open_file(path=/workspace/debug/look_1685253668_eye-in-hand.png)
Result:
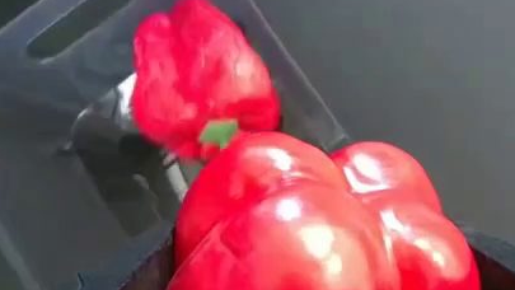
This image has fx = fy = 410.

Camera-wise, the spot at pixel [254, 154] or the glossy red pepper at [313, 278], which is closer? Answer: The glossy red pepper at [313, 278].
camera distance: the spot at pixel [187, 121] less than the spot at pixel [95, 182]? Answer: Yes
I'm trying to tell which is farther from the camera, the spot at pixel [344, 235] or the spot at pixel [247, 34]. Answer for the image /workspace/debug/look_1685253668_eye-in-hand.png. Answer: The spot at pixel [247, 34], I'd say.
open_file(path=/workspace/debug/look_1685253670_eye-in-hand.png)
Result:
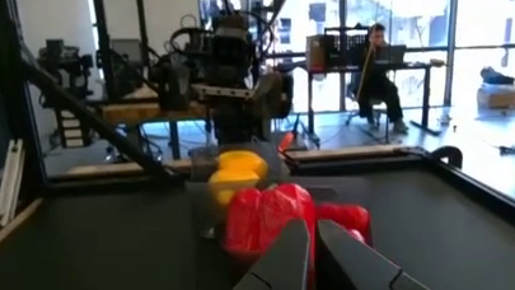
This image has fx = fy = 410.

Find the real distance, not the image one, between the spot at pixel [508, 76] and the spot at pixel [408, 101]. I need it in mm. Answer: About 974 mm apart.
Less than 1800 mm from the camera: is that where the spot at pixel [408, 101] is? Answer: No
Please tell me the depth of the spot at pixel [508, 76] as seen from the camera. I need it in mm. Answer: 3753 mm or so.
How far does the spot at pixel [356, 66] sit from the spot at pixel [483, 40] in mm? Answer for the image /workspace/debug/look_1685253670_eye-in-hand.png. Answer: Roughly 1412 mm.
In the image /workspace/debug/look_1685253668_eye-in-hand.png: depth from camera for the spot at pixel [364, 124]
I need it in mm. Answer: 260 mm, roughly.
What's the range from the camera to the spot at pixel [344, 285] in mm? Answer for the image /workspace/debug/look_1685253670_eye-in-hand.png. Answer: 73 mm.
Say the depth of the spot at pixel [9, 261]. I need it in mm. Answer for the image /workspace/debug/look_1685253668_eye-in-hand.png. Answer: Roughly 278 mm from the viewpoint.
